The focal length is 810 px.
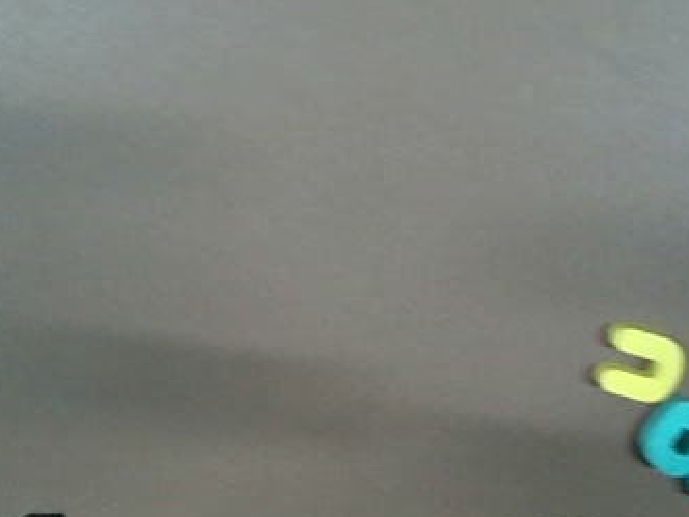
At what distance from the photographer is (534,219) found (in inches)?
10.40

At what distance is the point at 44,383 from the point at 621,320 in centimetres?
20.1

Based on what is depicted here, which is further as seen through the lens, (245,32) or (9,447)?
(9,447)

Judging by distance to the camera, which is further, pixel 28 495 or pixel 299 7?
pixel 28 495

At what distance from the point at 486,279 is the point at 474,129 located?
50 mm

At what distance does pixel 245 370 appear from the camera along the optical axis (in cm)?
28.0

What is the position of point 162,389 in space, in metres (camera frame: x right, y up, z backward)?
(-0.063, -0.046, -0.283)

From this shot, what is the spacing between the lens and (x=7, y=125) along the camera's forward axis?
0.882 ft

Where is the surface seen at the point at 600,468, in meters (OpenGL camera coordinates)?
(0.089, -0.073, -0.279)

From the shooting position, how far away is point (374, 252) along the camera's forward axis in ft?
0.884

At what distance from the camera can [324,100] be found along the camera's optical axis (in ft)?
0.857

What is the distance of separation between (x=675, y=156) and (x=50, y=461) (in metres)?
0.240

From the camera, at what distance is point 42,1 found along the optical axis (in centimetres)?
26.1

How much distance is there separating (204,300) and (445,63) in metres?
0.112

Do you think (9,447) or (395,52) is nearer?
(395,52)

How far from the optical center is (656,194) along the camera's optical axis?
0.855ft

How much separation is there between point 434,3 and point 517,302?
0.332 ft

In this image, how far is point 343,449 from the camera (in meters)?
0.283

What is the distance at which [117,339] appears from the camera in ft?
0.919

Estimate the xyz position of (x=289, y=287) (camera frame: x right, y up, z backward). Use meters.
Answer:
(-0.019, -0.010, -0.273)

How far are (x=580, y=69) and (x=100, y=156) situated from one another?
159mm
